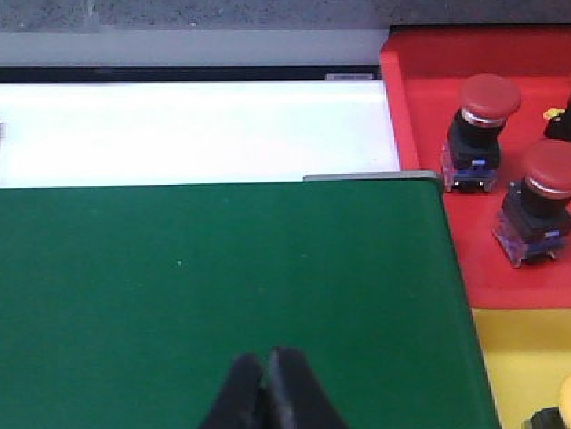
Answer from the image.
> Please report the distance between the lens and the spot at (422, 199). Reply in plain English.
Close to 0.374 meters.
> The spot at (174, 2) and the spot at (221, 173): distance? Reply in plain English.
Approximately 0.125 meters.
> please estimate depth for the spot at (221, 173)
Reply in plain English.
Close to 0.480 meters.
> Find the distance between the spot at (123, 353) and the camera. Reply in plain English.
I'd estimate 0.312 meters.
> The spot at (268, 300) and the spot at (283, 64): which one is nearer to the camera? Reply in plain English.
I'd say the spot at (268, 300).
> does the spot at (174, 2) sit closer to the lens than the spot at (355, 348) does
no
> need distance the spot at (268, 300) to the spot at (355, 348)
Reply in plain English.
0.048 meters or so.
